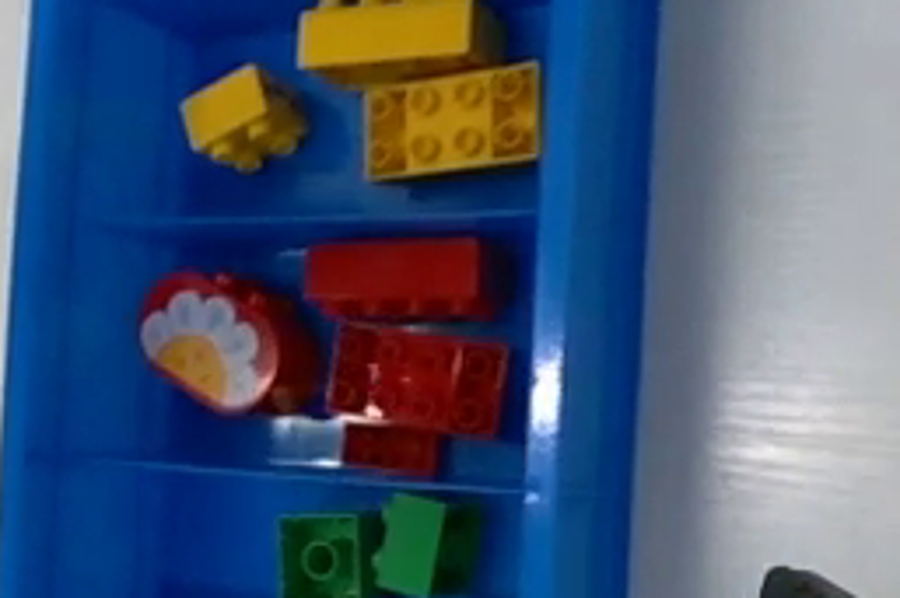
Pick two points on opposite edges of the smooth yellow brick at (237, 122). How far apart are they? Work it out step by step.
Actual size ≈ 4.0 cm
Endpoints: (191, 146), (291, 96)
Size in the image = sqrt((291 - 191)^2 + (146 - 96)^2) = 112 px
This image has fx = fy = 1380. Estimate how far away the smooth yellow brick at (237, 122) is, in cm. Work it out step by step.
Depth = focal length * actual size / size in the image = 1380 * 4.0 / 112 = 49.3 cm
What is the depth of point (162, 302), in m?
0.49
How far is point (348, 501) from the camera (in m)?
0.48
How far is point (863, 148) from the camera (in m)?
0.42
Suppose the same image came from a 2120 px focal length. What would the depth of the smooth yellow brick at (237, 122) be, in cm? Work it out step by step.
Depth = focal length * actual size / size in the image = 2120 * 4.0 / 112 = 75.7 cm
